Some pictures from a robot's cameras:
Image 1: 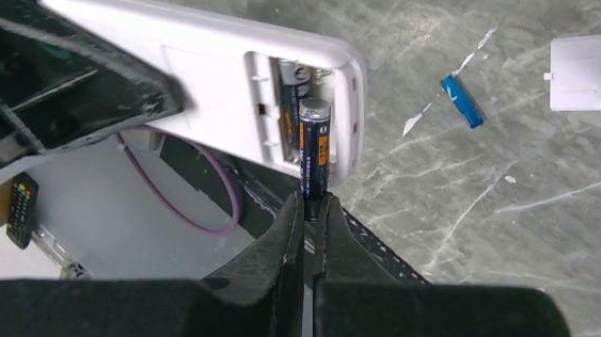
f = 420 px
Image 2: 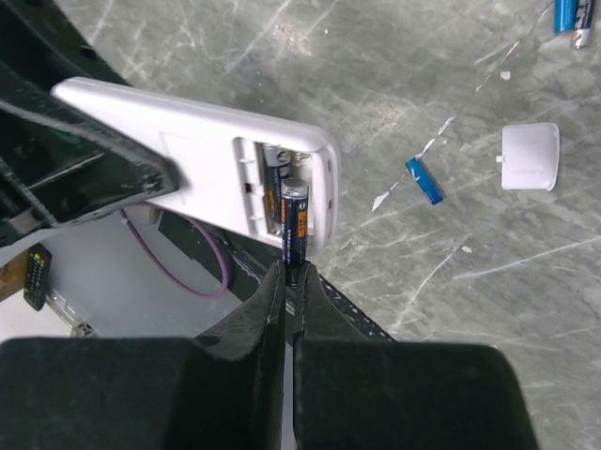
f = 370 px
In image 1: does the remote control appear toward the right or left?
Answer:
left
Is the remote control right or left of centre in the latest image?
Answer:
left
